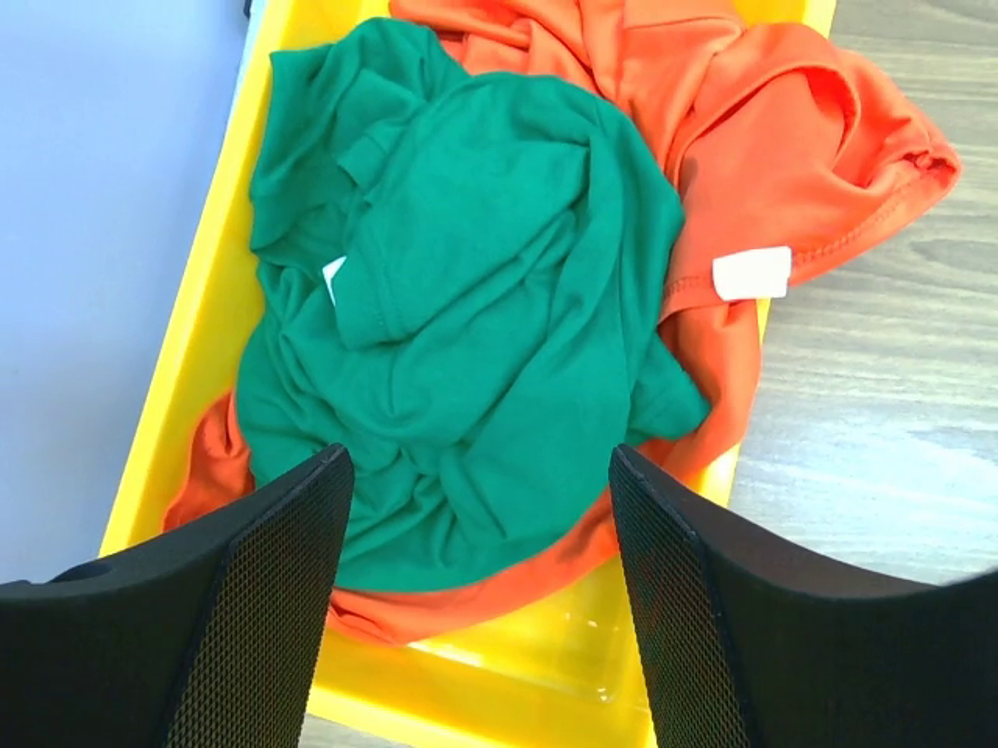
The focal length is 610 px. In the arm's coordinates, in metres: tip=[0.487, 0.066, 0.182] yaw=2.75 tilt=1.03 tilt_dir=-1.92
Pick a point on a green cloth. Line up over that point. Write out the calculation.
Green cloth: pixel (479, 354)
Going straight down, the gripper lands at: (505, 466)
Error right in the picture ≈ -0.009 m
Error up in the picture ≈ 0.044 m
Picture right, in the arm's axes = (cos(yaw), sin(yaw)) = (cos(2.75), sin(2.75)) = (-0.924, 0.382)
Picture up, in the arm's axes = (-sin(yaw), cos(yaw)) = (-0.382, -0.924)
Move = error right × picture right + error up × picture up = -0.009 × (-0.924, 0.382) + 0.044 × (-0.382, -0.924) = (-0.008, -0.044) m
Goal = tip + move = (0.487, 0.066) + (-0.008, -0.044) = (0.479, 0.022) m
Distance to move = √((-0.008)² + (-0.044)²) = 0.045 m
Lined up already (within 0.02 m)? 0.045 ≥ 0.02, so no
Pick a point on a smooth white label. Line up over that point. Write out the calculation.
Smooth white label: pixel (753, 273)
Going straight down, the gripper lands at: (505, 466)
Error right in the picture ≈ 0.091 m
Error up in the picture ≈ 0.067 m
Picture right, in the arm's axes = (cos(yaw), sin(yaw)) = (cos(2.75), sin(2.75)) = (-0.924, 0.382)
Picture up, in the arm's axes = (-sin(yaw), cos(yaw)) = (-0.382, -0.924)
Move = error right × picture right + error up × picture up = 0.091 × (-0.924, 0.382) + 0.067 × (-0.382, -0.924) = (-0.110, -0.027) m
Goal = tip + move = (0.487, 0.066) + (-0.110, -0.027) = (0.377, 0.039) m
Distance to move = √((-0.110)² + (-0.027)²) = 0.113 m
Lined up already (within 0.02 m)? 0.113 ≥ 0.02, so no
